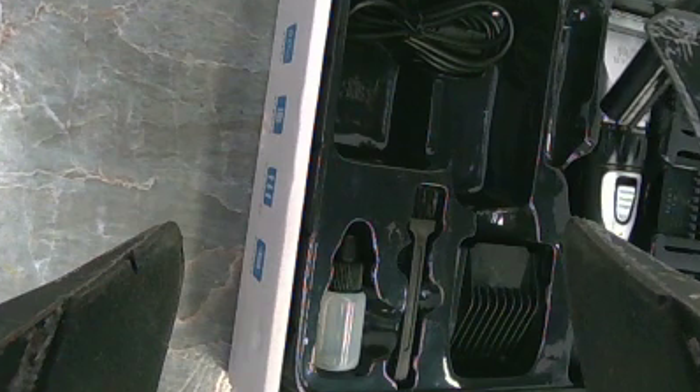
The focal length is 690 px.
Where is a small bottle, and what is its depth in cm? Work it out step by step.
Position in the image: (343, 297)
Edges: (335, 372), (350, 233)
Span in the image = √((350 - 335)² + (372 - 233)²) = 140 px
Actual span ≈ 5.5 cm
Distance from the camera = focal length · actual span / span in the image = 690 · 5.5 / 140 = 27.1 cm
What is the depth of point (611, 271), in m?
0.117
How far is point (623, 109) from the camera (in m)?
0.312
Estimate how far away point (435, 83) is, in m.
0.326
